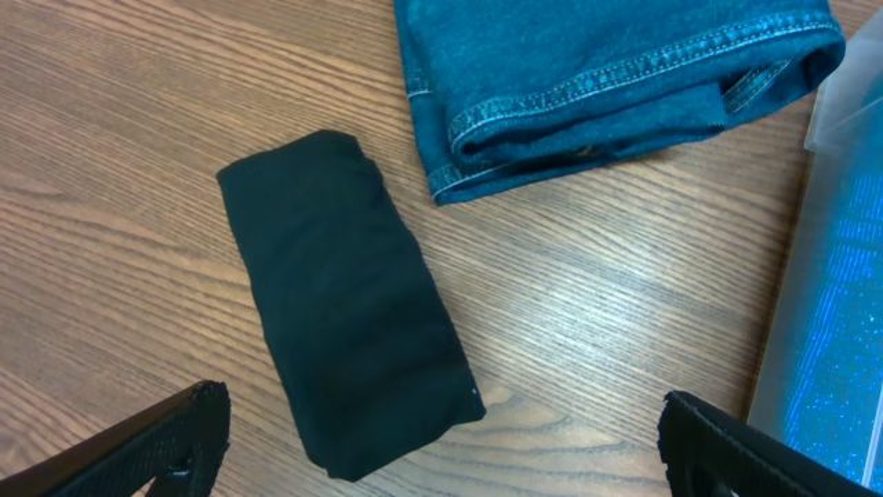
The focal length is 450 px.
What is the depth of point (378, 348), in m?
0.238
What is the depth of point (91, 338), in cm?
29.0
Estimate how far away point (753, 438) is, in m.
0.070
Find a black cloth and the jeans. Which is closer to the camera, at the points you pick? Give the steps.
Black cloth: at (363, 343), depth ≈ 23.9 cm
Jeans: at (559, 84), depth ≈ 21.7 cm
Compare the depths: 21.7 < 23.9
Closer: jeans
